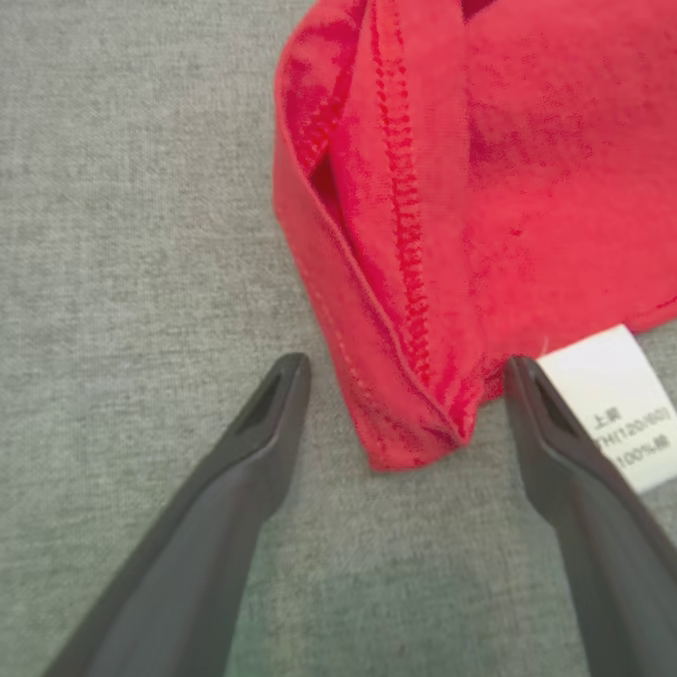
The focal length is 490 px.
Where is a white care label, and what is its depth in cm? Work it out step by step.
Position in the image: (622, 405)
Edges: (581, 341), (663, 482)
Span in pixels = √((663 - 581)² + (482 - 341)²) = 163 px
True span ≈ 3.2 cm
Distance = focal length · true span / span in pixels = 490 · 3.2 / 163 = 9.6 cm
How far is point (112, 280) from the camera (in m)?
0.099
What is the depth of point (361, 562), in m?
0.090
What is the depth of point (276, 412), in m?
0.084
